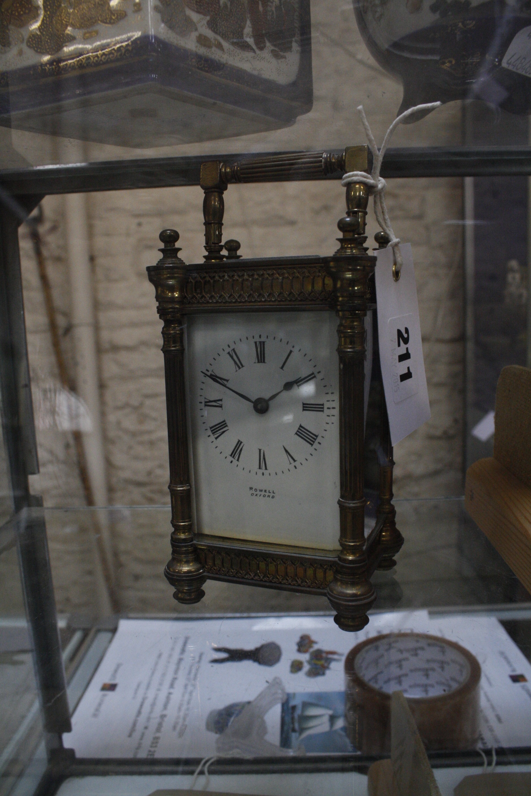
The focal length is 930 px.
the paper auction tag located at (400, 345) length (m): 0.072
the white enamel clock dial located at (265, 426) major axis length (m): 0.084
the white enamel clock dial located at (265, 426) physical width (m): 0.054
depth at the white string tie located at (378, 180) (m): 0.334
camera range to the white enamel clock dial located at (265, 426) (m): 0.341
